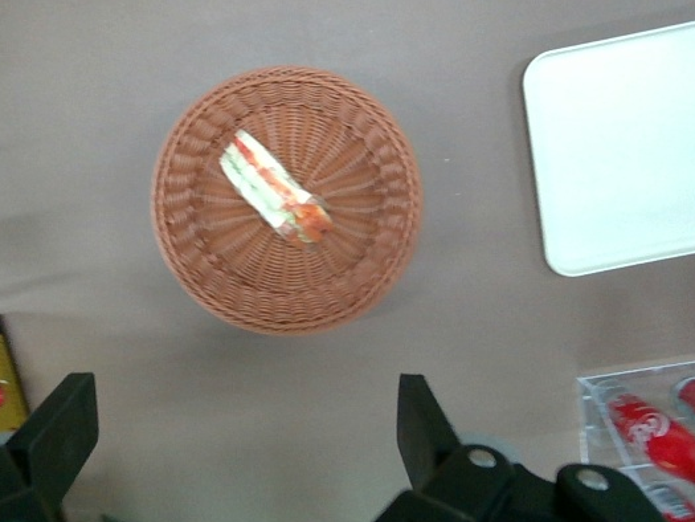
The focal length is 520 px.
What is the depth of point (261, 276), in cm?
61.3
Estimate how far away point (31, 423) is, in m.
0.12
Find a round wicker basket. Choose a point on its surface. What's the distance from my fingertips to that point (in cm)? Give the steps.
Where the fingertips would meet: pixel (251, 382), depth ~ 16.3 cm
Round wicker basket: pixel (328, 131), depth ~ 59.0 cm
Ahead = object depth - fingertip depth = 59.0 - 16.3 = 42.7 cm
Right of the fingertips ~ 5.7 cm
Down from the fingertips ~ -15.1 cm
Distance = sqrt(ahead**2 + right**2 + down**2) = sqrt(42.7**2 + 5.7**2 + (-15.1)**2) = 45.6 cm
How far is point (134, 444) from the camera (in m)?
0.66
